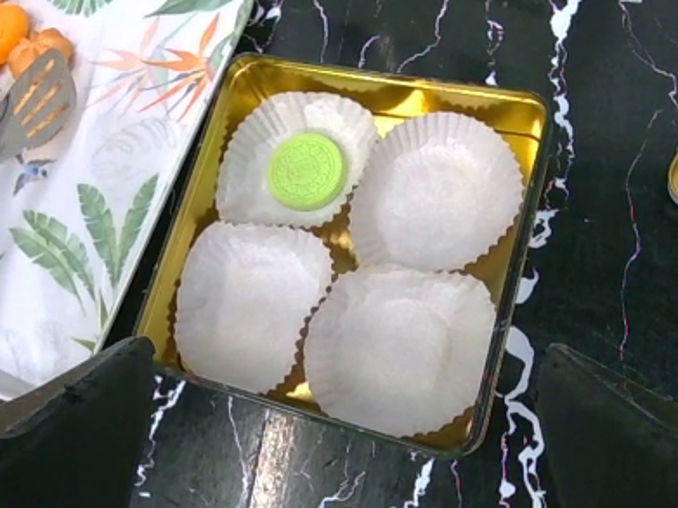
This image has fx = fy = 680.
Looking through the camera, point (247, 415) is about 14 inches away.
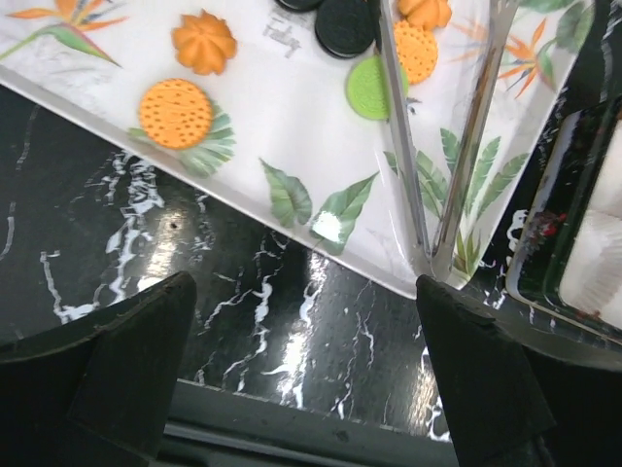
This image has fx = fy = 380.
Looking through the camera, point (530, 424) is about 3 inches away.
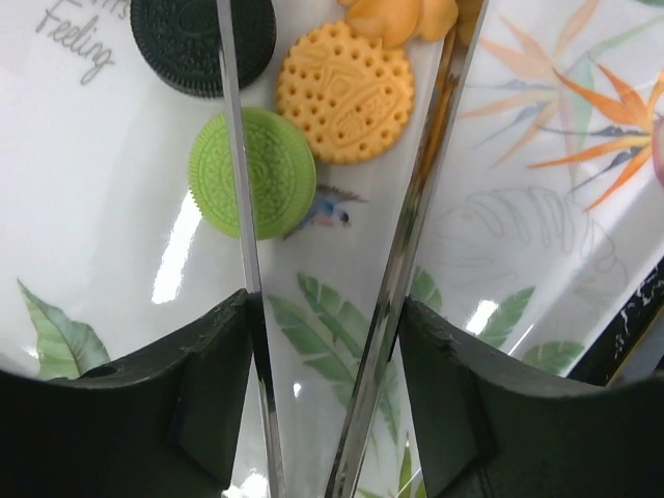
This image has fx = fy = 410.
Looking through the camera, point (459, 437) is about 3 inches away.
